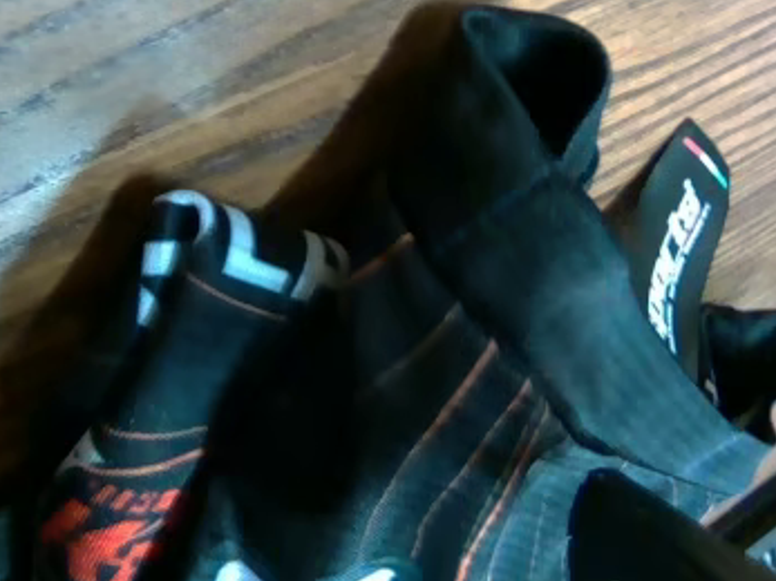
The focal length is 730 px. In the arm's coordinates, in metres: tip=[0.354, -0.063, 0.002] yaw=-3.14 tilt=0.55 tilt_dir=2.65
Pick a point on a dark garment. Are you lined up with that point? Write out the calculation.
Dark garment: pixel (392, 369)
Where the gripper would land: (310, 493)
Offset right in the picture ≈ 0.008 m
Offset up in the picture ≈ 0.026 m
Picture right, in the arm's axes = (cos(yaw), sin(yaw)) = (cos(-3.14), sin(-3.14)) = (-1.000, -0.002)
Picture up, in the arm's axes = (-sin(yaw), cos(yaw)) = (0.002, -1.000)
Move = offset right * picture right + offset up * picture up = 0.008 * (-1.000, -0.002) + 0.026 * (0.002, -1.000) = (-0.008, -0.026) m
Target = tip + move = (0.354, -0.063) + (-0.008, -0.026) = (0.346, -0.089) m
Length of the move = sqrt((-0.008)^2 + (-0.026)^2) = 0.027 m
Lined up (within 0.02 m)? 0.027 >= 0.02, so no
